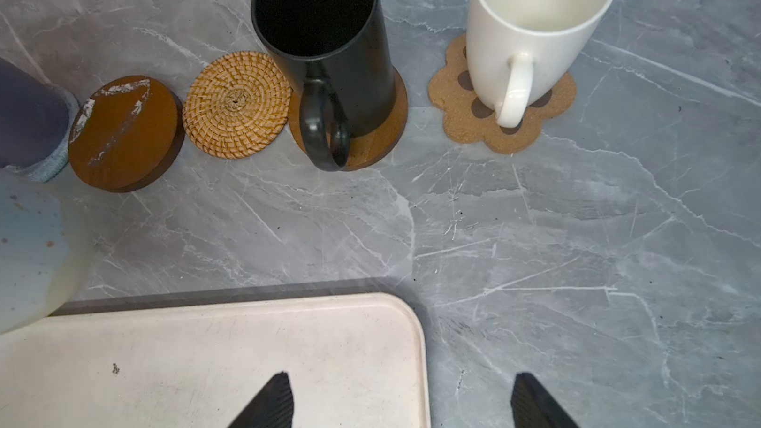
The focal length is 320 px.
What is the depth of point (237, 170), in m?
0.292
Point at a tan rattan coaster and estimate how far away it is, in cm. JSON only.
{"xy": [236, 104], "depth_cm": 30.2}
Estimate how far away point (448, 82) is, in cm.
28.8
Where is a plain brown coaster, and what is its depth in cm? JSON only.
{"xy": [382, 131], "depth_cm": 27.7}
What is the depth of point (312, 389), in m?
0.240
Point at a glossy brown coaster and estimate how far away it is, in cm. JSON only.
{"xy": [124, 131], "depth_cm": 29.8}
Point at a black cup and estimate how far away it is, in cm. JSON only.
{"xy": [324, 34], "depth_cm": 25.1}
